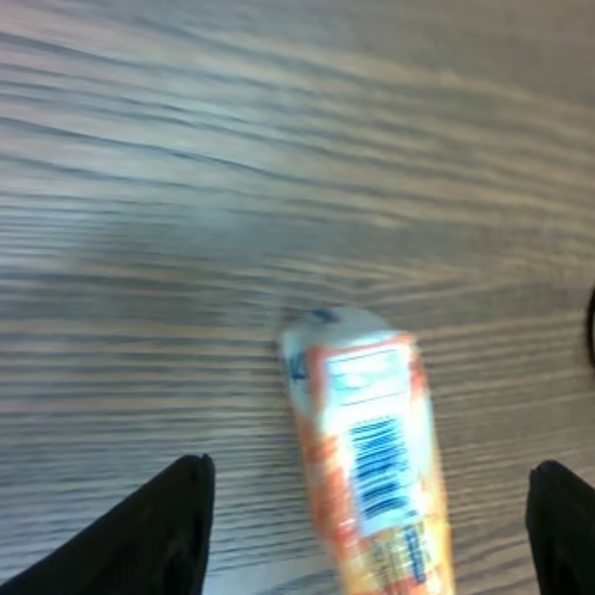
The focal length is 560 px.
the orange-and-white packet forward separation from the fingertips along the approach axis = 4cm.
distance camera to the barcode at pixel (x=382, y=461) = 13cm.
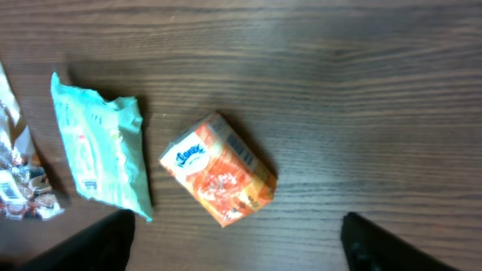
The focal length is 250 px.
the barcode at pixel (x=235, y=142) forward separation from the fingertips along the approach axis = 8cm.
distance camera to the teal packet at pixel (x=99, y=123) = 17cm.
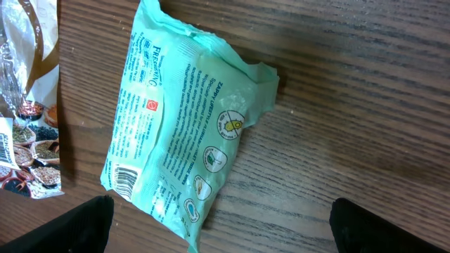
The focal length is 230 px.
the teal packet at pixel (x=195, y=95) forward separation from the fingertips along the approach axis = 2cm.
